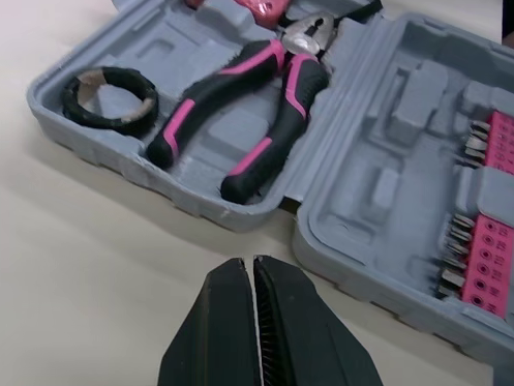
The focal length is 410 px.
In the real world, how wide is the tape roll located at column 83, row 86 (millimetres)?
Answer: Edge to edge, the tape roll located at column 83, row 86 spans 43 mm.
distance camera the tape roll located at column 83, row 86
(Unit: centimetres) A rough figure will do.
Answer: The estimated depth of the tape roll located at column 83, row 86 from the camera is 19 cm.
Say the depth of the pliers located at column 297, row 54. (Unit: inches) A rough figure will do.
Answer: The range from the camera to the pliers located at column 297, row 54 is 8 in.
